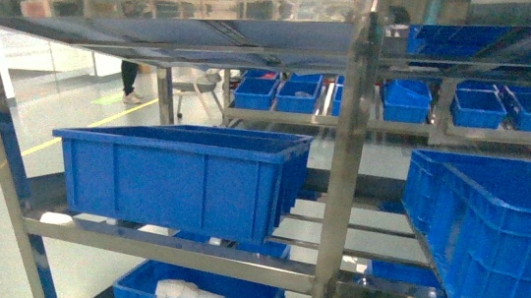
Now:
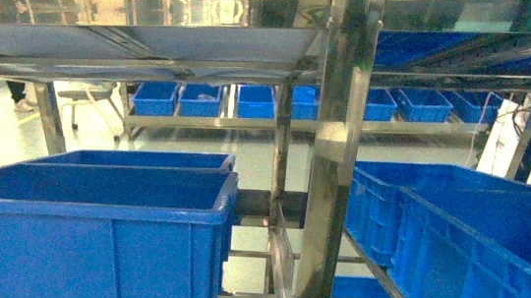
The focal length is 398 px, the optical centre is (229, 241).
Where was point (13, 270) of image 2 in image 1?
[135, 188]
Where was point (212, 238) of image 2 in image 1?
[274, 175]
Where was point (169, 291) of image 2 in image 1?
[238, 212]
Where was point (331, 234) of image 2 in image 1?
[352, 167]
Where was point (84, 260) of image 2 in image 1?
[182, 183]
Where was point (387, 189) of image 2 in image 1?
[434, 165]
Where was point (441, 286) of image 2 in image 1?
[453, 234]
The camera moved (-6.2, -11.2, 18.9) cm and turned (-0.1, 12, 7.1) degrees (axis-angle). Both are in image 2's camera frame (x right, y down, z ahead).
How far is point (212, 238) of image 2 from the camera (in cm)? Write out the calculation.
In image 1: (274, 175)
Lens distortion: small
Corrected for the turn = (274, 175) rotated by (0.1, -12, -7.1) degrees = (182, 174)
Parallax in y = 174 - 238 = -64 px
Pixels from centre = 174 - 241 = -67 px
Depth = (focal length * move down - pixels from centre * move ahead) / parallax = (398 * (-11.2) - (-67) * 18.9) / (-64) = (-4457.6 - (-1266.3)) / (-64) = -3191.3 / (-64) = 49.9 cm
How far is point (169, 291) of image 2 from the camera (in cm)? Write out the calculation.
In image 1: (238, 212)
Lens distortion: small
Corrected for the turn = (238, 212) rotated by (0.1, -12, -7.1) degrees = (150, 215)
Parallax in y = 215 - 291 = -76 px
Pixels from centre = 215 - 241 = -26 px
Depth = (focal length * move down - pixels from centre * move ahead) / parallax = (398 * (-11.2) - (-26) * 18.9) / (-76) = (-4457.6 - (-491.4)) / (-76) = -3966.2 / (-76) = 52.2 cm
